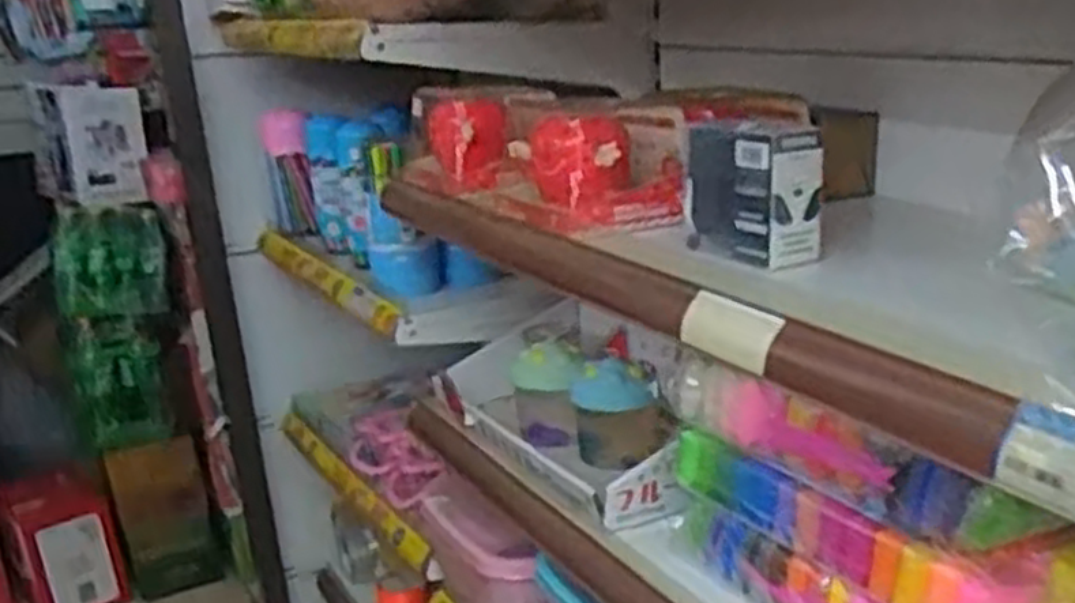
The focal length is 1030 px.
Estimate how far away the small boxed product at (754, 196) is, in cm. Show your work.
Edge pixels: (756, 121), (756, 267)
Actual span ~ 9.9 cm
Span in pixels = 267 - 121 = 146 px
Depth = focal length * actual span / span in pixels = 1030 * 9.9 / 146 = 69.8 cm
